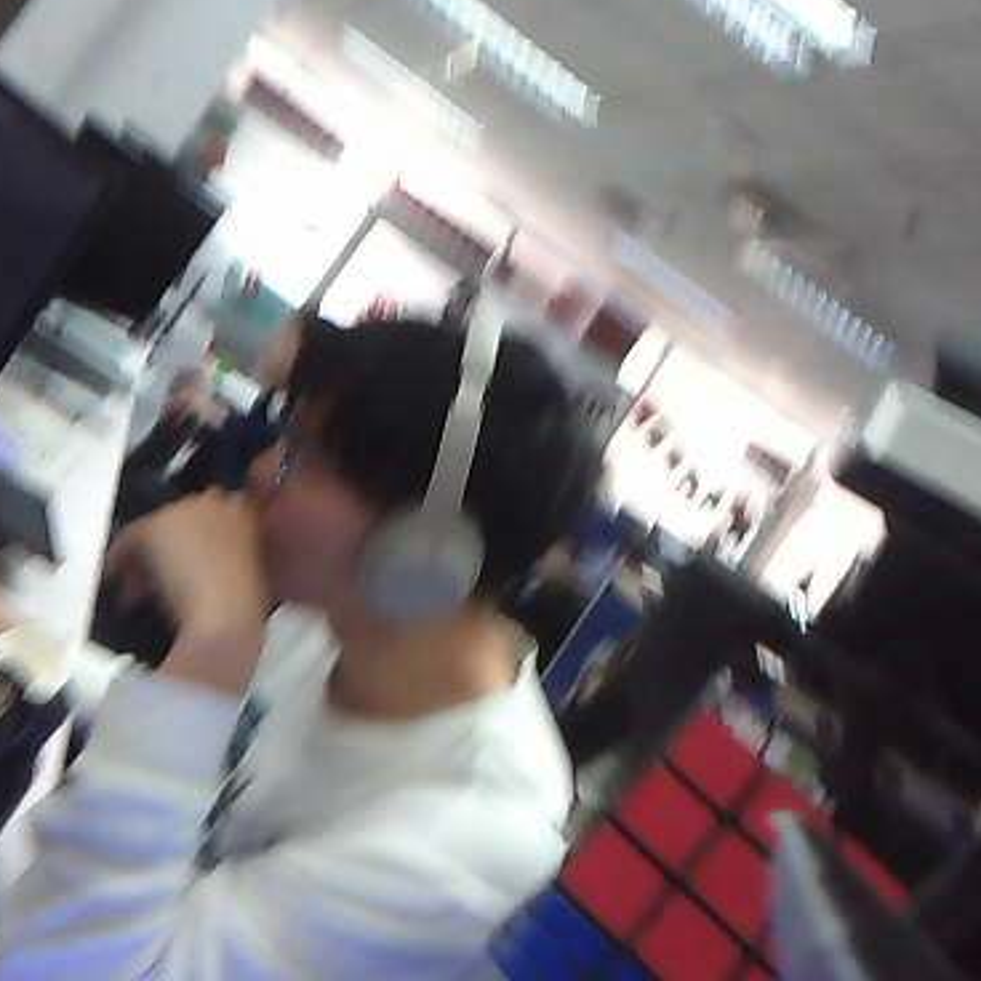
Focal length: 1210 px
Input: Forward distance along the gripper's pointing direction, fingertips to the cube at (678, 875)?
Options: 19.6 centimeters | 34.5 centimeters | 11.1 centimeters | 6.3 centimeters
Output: 11.1 centimeters
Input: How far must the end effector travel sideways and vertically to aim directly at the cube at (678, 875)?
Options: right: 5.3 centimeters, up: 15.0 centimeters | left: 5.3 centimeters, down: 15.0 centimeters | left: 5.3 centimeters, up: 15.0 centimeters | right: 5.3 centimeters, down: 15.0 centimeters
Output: right: 5.3 centimeters, down: 15.0 centimeters
